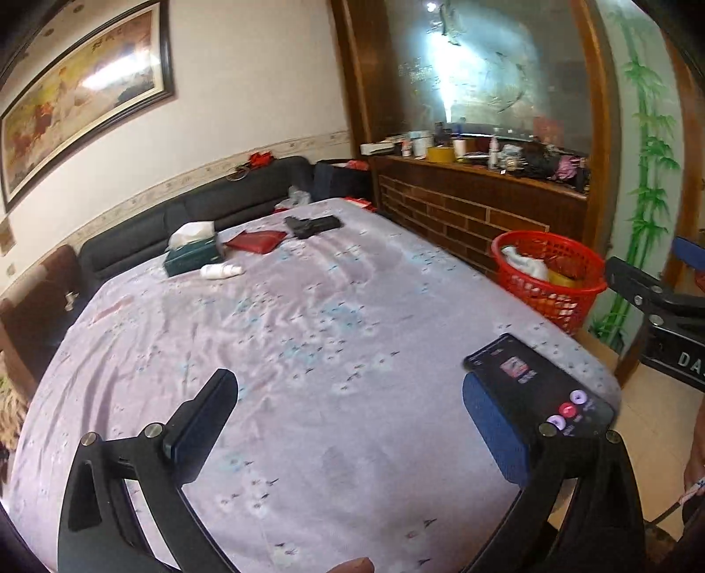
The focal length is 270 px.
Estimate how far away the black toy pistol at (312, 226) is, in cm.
65.3
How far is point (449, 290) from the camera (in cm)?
35.4
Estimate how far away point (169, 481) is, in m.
0.043
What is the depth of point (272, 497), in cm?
16.1
